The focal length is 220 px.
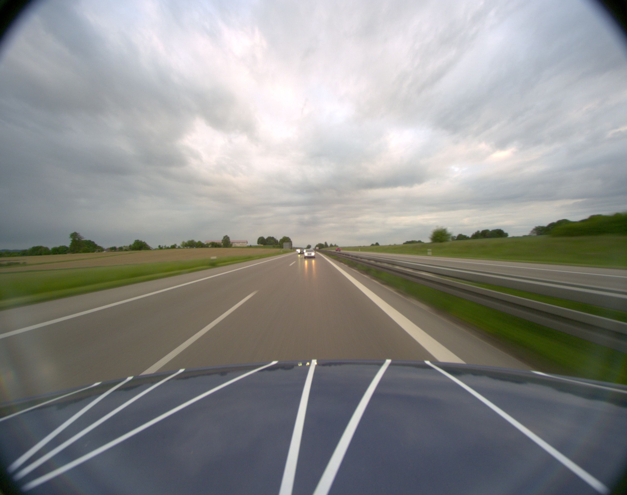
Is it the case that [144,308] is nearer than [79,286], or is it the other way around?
[144,308]

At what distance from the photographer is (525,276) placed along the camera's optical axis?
478 inches

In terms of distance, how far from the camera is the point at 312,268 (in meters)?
16.9

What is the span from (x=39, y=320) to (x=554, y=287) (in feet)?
57.6

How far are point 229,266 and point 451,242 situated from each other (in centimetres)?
4173

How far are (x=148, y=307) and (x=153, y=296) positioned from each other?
6.58 ft

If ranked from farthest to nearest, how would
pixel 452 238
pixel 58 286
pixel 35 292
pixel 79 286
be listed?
pixel 452 238 → pixel 79 286 → pixel 58 286 → pixel 35 292

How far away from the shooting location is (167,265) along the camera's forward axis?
18.6 metres

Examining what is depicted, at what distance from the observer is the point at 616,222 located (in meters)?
22.5

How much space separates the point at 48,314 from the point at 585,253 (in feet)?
109

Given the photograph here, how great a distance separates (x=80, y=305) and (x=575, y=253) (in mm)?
33162

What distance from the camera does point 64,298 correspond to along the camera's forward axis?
8.20m

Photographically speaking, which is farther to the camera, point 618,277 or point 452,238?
point 452,238

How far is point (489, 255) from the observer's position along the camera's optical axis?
27.7 m

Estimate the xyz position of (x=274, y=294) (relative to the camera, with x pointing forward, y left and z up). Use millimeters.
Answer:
(7996, 1445, -1620)

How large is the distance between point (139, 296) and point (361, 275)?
10.2m

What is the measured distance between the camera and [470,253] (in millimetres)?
31305

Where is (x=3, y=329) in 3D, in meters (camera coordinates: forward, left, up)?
(5.14, 7.26, -1.86)

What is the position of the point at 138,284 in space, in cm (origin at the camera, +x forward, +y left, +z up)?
(1147, 917, -178)

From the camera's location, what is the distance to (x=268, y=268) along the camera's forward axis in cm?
1812

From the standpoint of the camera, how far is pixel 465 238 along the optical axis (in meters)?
44.9

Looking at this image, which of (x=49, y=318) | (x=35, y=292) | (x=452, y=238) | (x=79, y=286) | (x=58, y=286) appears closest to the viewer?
(x=49, y=318)
